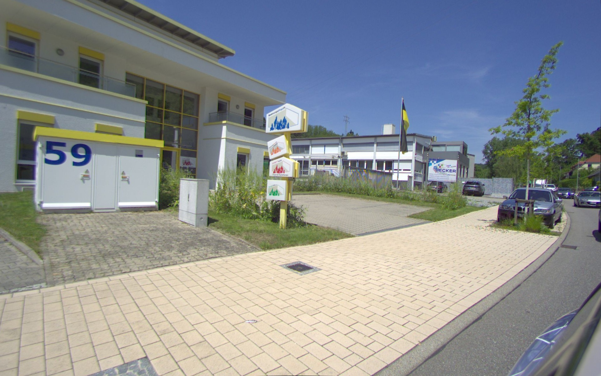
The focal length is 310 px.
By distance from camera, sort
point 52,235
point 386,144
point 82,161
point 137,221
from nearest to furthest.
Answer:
1. point 52,235
2. point 137,221
3. point 82,161
4. point 386,144

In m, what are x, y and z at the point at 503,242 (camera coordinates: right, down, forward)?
(5.27, 1.41, 7.89)

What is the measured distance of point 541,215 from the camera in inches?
401

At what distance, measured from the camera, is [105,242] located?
579 centimetres

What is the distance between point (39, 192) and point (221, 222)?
4533 mm

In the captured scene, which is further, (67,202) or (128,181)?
(128,181)

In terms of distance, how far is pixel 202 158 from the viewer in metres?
20.2

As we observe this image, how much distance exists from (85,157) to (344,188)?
636 inches

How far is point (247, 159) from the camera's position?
20645mm

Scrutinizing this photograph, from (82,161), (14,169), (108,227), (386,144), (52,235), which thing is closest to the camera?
(52,235)

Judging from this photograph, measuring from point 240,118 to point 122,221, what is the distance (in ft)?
52.8

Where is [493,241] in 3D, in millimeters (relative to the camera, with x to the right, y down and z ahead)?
(5120, 1411, 8064)

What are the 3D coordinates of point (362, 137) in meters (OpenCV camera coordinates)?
(8.90, -6.09, 41.82)

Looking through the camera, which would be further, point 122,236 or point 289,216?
point 289,216

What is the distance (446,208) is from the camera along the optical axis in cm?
1546

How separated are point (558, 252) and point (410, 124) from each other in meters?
19.1

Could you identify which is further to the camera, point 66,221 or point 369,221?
point 369,221

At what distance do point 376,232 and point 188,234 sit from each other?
16.4 ft

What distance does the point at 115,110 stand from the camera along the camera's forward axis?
45.3 feet

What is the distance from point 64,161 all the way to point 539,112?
14660mm

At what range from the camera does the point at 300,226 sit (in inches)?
324

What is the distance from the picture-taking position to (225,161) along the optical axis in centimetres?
1898

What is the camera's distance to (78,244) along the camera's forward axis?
18.3 ft
